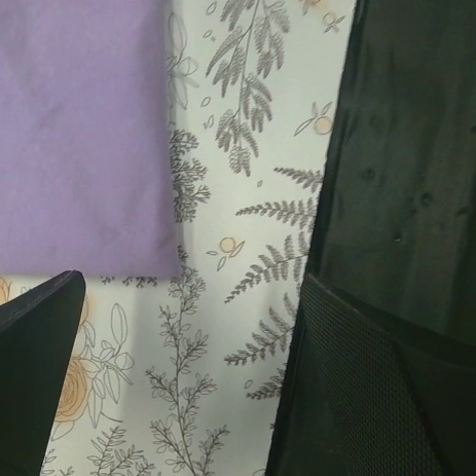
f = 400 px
**Looking at this frame, how far are the fingertips from the fabric at 22,162? Report lengths in centimeters.**
10.8

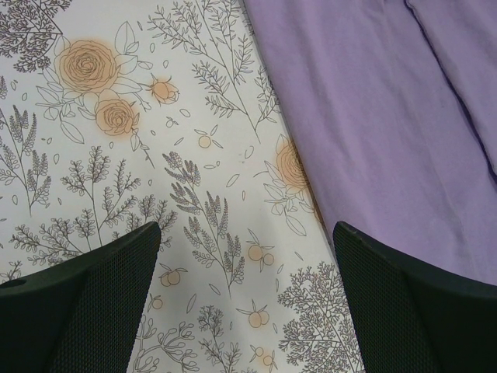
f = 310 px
**Looking at this frame, how far are the fingertips from the fabric at 392,155? Report lengths in centimeters.**
15.5

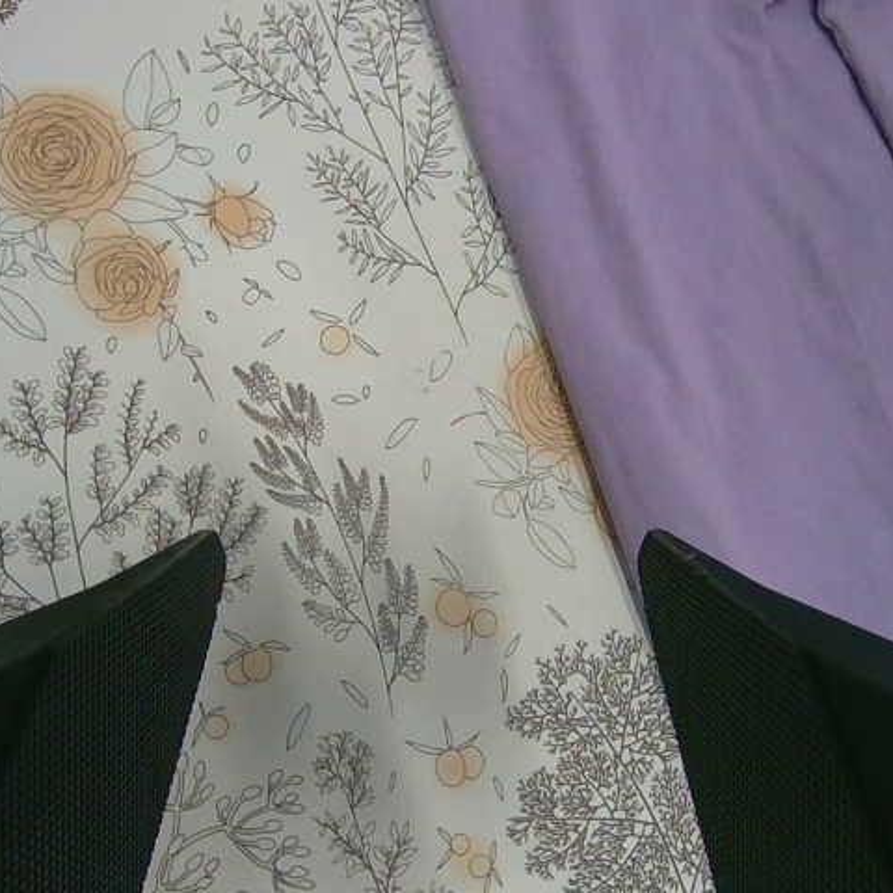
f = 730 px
**Looking at this frame, how far are the fingertips from the fabric at 784,380? Report lengths in centimeters.**
15.5

